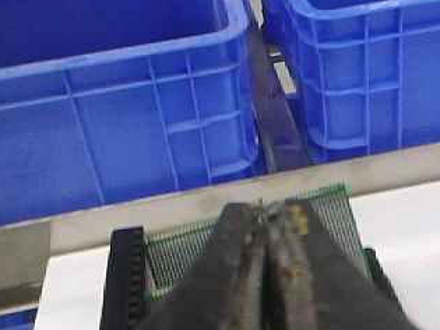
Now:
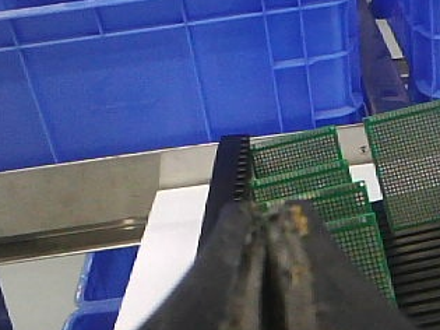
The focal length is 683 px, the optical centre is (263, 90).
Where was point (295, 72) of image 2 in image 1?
[188, 134]
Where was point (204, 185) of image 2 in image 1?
[100, 250]
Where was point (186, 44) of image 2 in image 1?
[72, 114]
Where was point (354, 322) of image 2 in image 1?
on the gripper
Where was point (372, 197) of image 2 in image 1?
hidden
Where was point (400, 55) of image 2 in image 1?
[293, 89]
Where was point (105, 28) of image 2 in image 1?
out of view
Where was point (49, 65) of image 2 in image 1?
out of view
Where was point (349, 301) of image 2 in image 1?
on the gripper
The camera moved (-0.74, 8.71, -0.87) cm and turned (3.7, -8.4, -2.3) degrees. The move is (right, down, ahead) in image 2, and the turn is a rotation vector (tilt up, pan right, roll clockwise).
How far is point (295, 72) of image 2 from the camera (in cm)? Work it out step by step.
Match in image 1: (188, 134)
Lens distortion: small
Corrected for the turn = (188, 134) rotated by (-3.7, 8.4, 2.3) degrees = (286, 177)
Shift in y = 177 − 72 = 105 px
Pixels from centre = 177 − 90 = 87 px
Depth = (focal length × move down − pixels from centre × move ahead) / shift = (683 × 8.71 − 87 × (-0.87)) / 105 = (5948.93 − (-75.69)) / 105 = 6024.62 / 105 = 57.4 cm
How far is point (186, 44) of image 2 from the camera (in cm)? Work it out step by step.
Match in image 1: (72, 114)
Lens distortion: small
Corrected for the turn = (72, 114) rotated by (-3.7, 8.4, 2.3) degrees = (174, 151)
Shift in y = 151 − 44 = 107 px
Pixels from centre = 151 − 90 = 61 px
Depth = (focal length × move down − pixels from centre × move ahead) / shift = (683 × 8.71 − 61 × (-0.87)) / 107 = (5948.93 − (-53.07)) / 107 = 6002 / 107 = 56.1 cm
